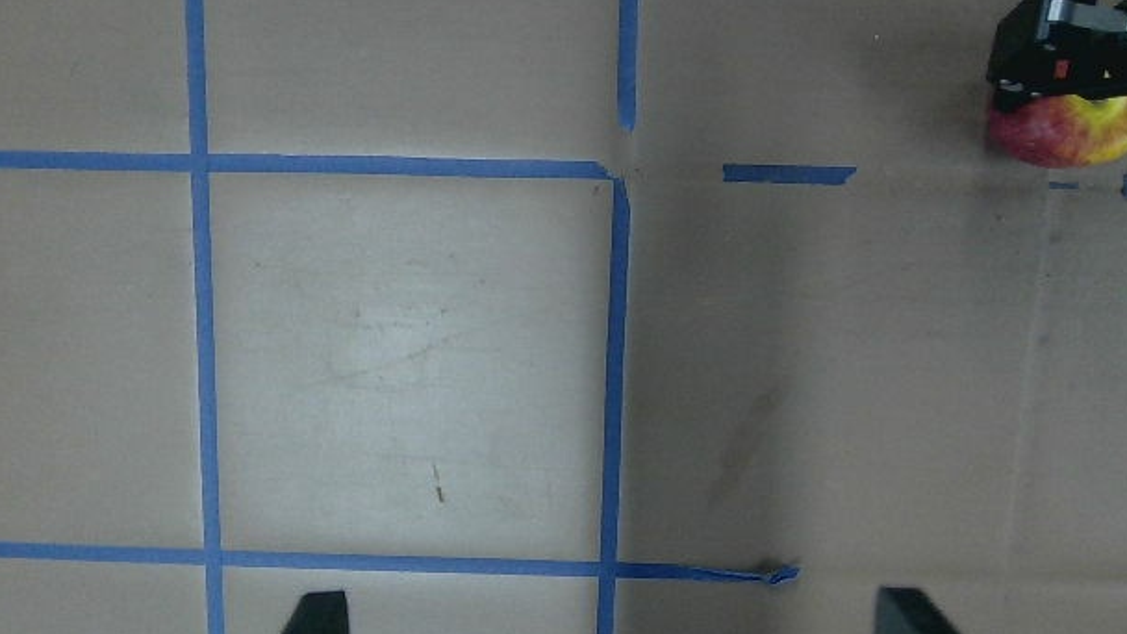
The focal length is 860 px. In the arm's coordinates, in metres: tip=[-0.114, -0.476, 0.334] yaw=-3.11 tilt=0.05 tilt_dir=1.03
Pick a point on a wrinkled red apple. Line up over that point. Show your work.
Wrinkled red apple: at (1057, 130)
Spot straight below the gripper: (587, 305)
Offset right in the picture ≈ 0.230 m
Offset up in the picture ≈ 0.095 m
Picture right, in the arm's axes = (cos(yaw), sin(yaw)) = (cos(-3.11), sin(-3.11)) = (-1.000, -0.032)
Picture up, in the arm's axes = (-sin(yaw), cos(yaw)) = (0.032, -1.000)
Move = offset right · picture right + offset up · picture up = 0.230 · (-1.000, -0.032) + 0.095 · (0.032, -1.000) = (-0.227, -0.102) m
Goal = tip + move = (-0.114, -0.476) + (-0.227, -0.102) = (-0.341, -0.578) m
Length of the move = √((-0.227)² + (-0.102)²) = 0.249 m
Lined up before the move (within 0.02 m)? 0.249 ≥ 0.02, so no
